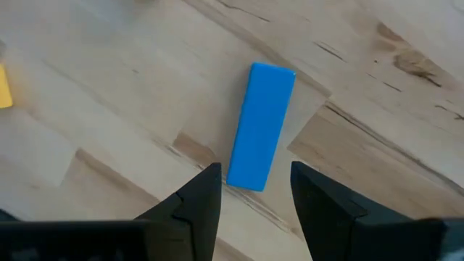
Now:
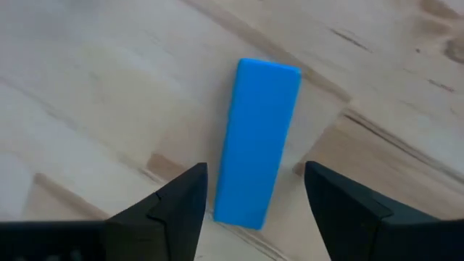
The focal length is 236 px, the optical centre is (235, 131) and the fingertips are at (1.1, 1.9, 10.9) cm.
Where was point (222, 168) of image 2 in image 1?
[235, 148]
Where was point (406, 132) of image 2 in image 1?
[370, 120]
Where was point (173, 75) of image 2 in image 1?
[198, 73]
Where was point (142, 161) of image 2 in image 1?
[169, 140]
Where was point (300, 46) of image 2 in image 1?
[293, 54]
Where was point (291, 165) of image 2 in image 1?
[287, 144]
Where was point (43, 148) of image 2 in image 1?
[87, 127]
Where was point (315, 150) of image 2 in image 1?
[304, 132]
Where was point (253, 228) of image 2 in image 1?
[256, 190]
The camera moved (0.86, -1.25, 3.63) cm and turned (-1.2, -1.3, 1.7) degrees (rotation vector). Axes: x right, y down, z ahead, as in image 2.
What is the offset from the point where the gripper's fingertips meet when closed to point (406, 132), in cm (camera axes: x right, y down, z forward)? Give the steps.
In image 1: (370, 120)
Lens distortion: small
Corrected for the turn = (370, 120) rotated by (1.2, 1.3, -1.7) degrees = (377, 111)
Disparity in x = 377 − 406 = -29 px
Pixels from centre = 377 − 235 = 142 px
Depth = (focal length × move right − pixels from centre × move ahead) / disparity = (236 × 0.86 − 142 × 3.63) / (-29) = (202.96 − 515.46) / (-29) = -312.5 / (-29) = 10.8 cm
Right of the camera = (x − centre x) × depth / focal length = (406 − 235) × 10.8 / 236 = 7.8 cm
Down from the camera = (y − centre y) × depth / focal length = (132 − 131) × 10.8 / 236 = 0.0 cm
From the fingertips = (right, down, depth) − fingertips = (7.8, 0.0, 10.8) − (1.1, 1.9, 10.9) = (6.7, -1.9, -0.1) cm
Between the fingers? no
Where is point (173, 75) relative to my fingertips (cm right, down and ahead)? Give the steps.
In image 1: (198, 73)
Lens distortion: small
Corrected for the turn = (198, 73) rotated by (1.2, 1.3, -1.7) degrees = (202, 69)
Disparity in x = 202 − 173 = 29 px
Pixels from centre = 202 − 235 = -33 px
Depth = (focal length × move right − pixels from centre × move ahead) / disparity = (236 × 0.86 − (-33) × 3.63) / 29 = (202.96 − (-119.79)) / 29 = 322.75 / 29 = 11.1 cm
Right of the camera = (x − centre x) × depth / focal length = (173 − 235) × 11.1 / 236 = -2.9 cm
Down from the camera = (y − centre y) × depth / focal length = (75 − 131) × 11.1 / 236 = -2.6 cm
From the fingertips = (right, down, depth) − fingertips = (-2.9, -2.6, 11.1) − (1.1, 1.9, 10.9) = (-4.0, -4.5, 0.2) cm
Between the fingers? no
